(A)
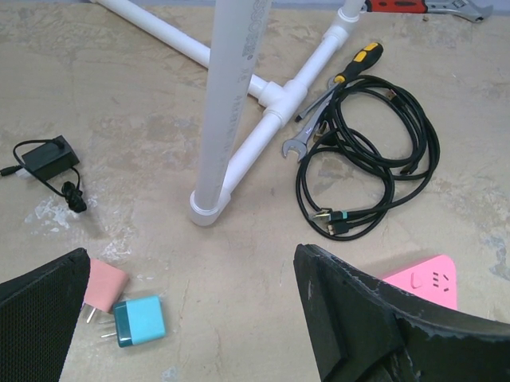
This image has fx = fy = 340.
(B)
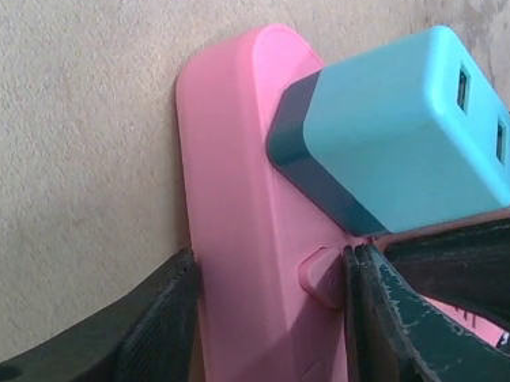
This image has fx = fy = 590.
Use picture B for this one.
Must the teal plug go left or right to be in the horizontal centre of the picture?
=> Left.
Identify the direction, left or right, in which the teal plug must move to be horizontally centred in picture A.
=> Right.
